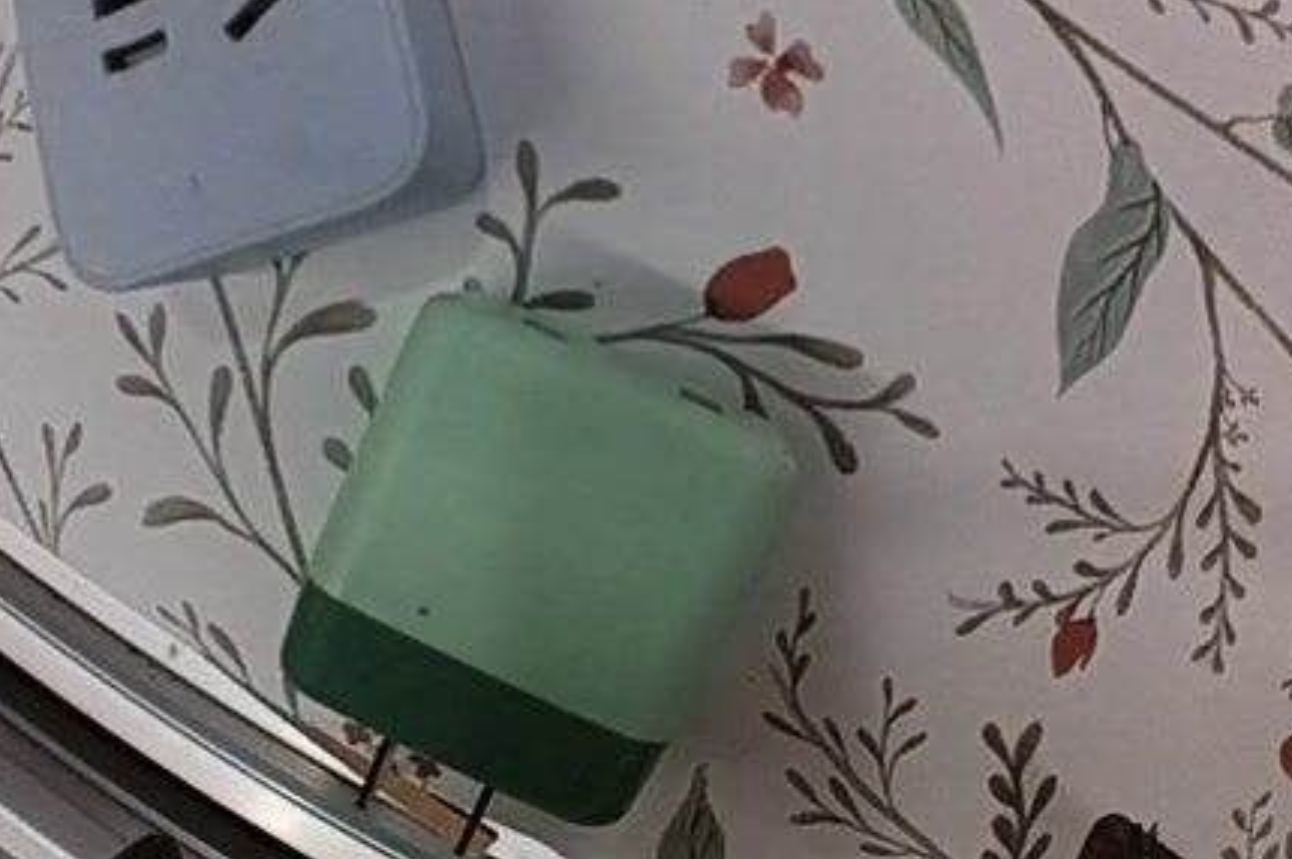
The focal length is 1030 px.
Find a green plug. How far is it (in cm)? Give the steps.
Location: (545, 575)
Endpoints: (342, 485), (710, 662)
Size in pixels = √((710 − 342)² + (662 − 485)²) = 408 px
Real size ≈ 4.0 cm
Depth = focal length × real size ÷ size in pixels = 1030 × 4.0 ÷ 408 = 10.1 cm
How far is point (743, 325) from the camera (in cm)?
11.8
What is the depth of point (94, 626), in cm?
15.6
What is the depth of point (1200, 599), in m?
0.116
